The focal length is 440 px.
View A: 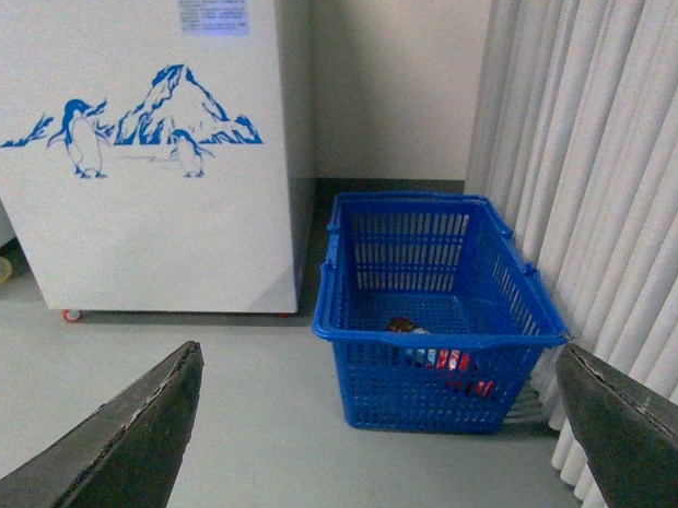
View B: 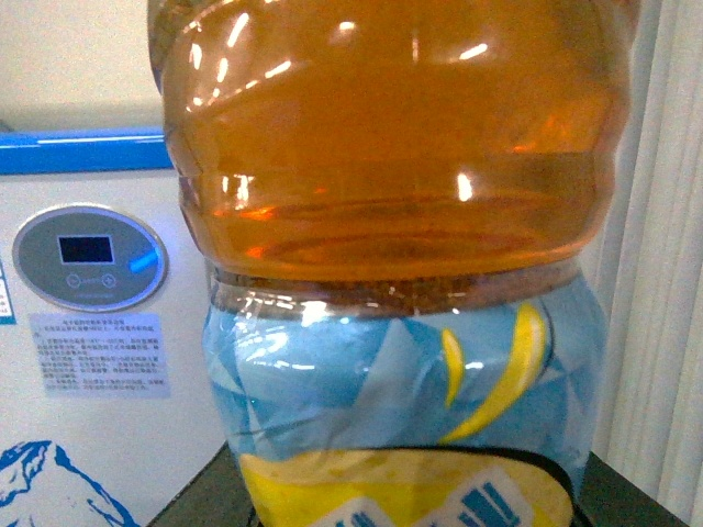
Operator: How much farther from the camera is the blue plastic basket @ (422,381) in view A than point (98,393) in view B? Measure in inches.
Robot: 13.4 inches
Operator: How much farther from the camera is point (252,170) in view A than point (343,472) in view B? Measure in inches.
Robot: 26.0 inches
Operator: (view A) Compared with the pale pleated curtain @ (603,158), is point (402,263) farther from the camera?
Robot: yep
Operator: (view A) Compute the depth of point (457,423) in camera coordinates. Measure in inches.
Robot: 27.7 inches
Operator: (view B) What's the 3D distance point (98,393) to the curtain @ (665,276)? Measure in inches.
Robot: 21.5 inches
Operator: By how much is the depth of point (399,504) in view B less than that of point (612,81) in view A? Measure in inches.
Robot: 17.5 inches
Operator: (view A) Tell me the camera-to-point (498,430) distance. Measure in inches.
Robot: 28.1 inches
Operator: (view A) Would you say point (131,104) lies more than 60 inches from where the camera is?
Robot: nope
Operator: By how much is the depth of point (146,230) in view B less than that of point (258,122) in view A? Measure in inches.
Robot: 16.3 inches
